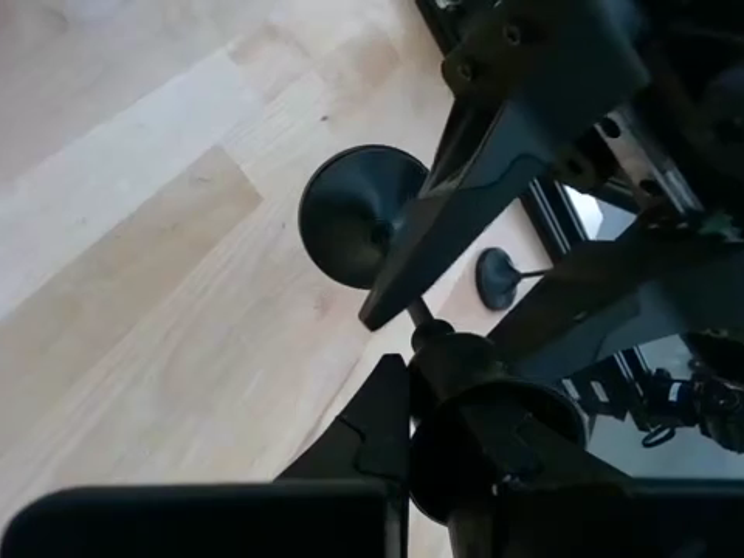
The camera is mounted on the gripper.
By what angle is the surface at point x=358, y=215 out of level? approximately 34 deg
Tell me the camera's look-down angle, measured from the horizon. approximately 46 deg
